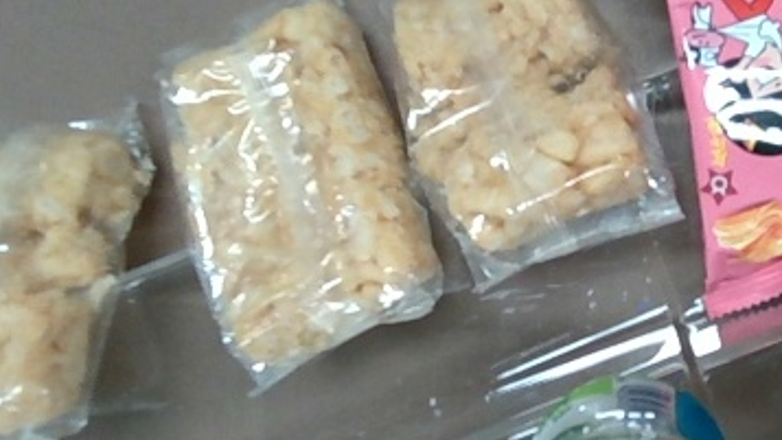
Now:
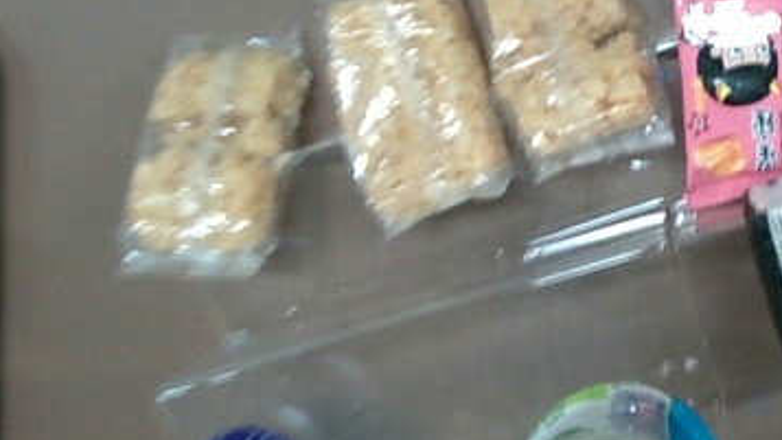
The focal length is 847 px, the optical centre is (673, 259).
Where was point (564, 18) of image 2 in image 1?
[509, 56]
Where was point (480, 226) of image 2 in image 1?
[400, 365]
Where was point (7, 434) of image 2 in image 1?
out of view
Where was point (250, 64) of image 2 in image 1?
[53, 153]
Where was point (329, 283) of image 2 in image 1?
out of view
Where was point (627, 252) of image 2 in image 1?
hidden
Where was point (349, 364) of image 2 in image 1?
out of view
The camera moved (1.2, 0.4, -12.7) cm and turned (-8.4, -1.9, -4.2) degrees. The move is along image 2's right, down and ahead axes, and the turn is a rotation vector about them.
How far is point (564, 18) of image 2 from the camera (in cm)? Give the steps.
Same point in image 1: (509, 56)
Lens distortion: small
With the camera's turn undone = (509, 56) rotated by (8.4, 1.9, 4.2) degrees = (551, -91)
Parallax in y = -91 − 18 = -109 px
Pixels from centre = -91 − 259 = -350 px
Depth = (focal length × move down − pixels from centre × move ahead) ÷ parallax = (847 × 0.4 − (-350) × (-12.7)) ÷ (-109) = (338.8 − 4445) ÷ (-109) = -4106.2 ÷ (-109) = 37.7 cm
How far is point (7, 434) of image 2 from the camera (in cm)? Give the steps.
Same point in image 1: out of view, so can't triangulate
Depth by eye ≈ 45.4 cm
